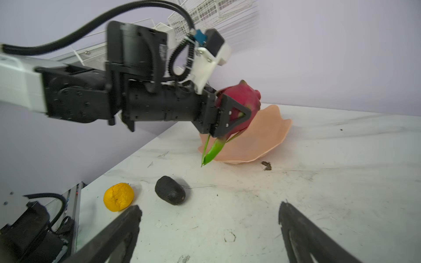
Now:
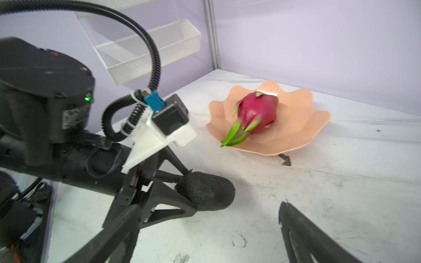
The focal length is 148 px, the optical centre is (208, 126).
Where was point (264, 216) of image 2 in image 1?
[250, 213]
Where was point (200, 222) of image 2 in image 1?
[198, 228]
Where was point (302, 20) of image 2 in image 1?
[267, 53]
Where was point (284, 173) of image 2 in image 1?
[266, 176]
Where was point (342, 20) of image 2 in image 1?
[295, 49]
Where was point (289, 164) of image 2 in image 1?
[270, 169]
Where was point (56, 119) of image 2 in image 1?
moved
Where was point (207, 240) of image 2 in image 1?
[204, 241]
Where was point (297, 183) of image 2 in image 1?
[276, 183]
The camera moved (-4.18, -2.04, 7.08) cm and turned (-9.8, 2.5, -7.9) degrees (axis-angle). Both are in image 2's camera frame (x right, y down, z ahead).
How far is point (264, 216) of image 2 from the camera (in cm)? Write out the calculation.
In image 1: (250, 213)
Lens distortion: small, but non-square pixels can throw off triangulation
Depth by eye: about 23.7 cm
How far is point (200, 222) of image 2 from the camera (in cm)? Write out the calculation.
In image 1: (198, 228)
Lens distortion: small, but non-square pixels can throw off triangulation
Depth by eye: about 24.9 cm
